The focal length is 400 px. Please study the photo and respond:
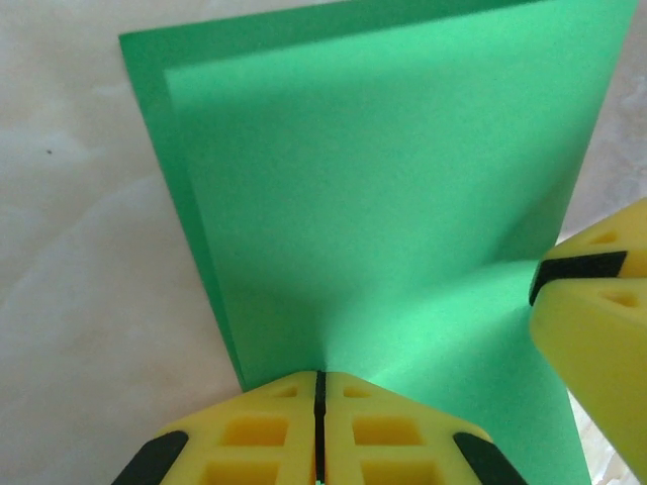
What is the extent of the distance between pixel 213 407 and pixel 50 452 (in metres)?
0.03

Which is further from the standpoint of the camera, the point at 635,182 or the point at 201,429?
the point at 635,182

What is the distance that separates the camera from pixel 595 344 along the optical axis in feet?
0.24

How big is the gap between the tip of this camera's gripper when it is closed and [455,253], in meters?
0.05

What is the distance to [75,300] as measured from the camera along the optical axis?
0.210 feet

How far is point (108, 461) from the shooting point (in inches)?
2.92

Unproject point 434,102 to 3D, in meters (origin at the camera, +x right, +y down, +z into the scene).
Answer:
(0.025, -0.031, 0.085)

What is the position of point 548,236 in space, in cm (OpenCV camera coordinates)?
(7.2, -0.3, 12.3)

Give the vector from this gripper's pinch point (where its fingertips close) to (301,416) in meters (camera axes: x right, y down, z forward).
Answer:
(-0.003, -0.005, -0.025)

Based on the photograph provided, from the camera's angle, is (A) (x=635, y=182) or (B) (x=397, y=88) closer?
(B) (x=397, y=88)

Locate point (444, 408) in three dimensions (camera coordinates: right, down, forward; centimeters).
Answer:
(3.8, 4.9, 11.8)

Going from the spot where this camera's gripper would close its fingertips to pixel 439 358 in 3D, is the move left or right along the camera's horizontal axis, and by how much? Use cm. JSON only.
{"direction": "right", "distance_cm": 3.4}

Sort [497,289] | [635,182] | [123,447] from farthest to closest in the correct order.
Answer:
[635,182], [497,289], [123,447]

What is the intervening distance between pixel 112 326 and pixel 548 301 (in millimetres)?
84

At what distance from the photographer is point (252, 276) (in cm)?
7.7

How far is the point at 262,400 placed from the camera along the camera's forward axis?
7.4cm

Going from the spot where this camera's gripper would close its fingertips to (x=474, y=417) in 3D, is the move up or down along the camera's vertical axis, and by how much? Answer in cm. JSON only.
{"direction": "down", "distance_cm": 2.1}

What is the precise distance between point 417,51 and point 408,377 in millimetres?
80

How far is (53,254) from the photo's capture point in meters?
0.06

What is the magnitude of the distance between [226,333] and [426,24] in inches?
2.88

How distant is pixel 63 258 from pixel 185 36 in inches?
1.55

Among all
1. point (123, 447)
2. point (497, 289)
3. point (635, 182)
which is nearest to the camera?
point (123, 447)

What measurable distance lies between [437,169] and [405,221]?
14 millimetres

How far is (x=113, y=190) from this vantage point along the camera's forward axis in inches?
2.46

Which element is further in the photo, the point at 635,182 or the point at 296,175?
the point at 635,182

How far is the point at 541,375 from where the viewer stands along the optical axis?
0.14 m

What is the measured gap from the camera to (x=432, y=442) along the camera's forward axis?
6.1cm
